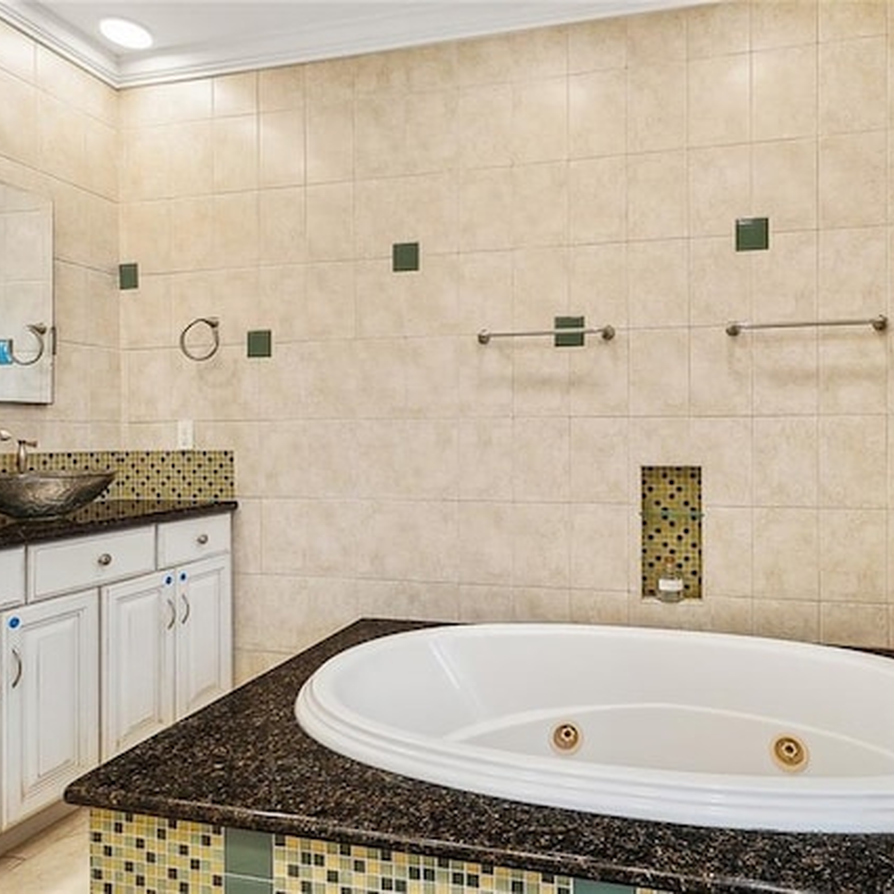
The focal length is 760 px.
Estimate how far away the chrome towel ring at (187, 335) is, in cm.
291.8
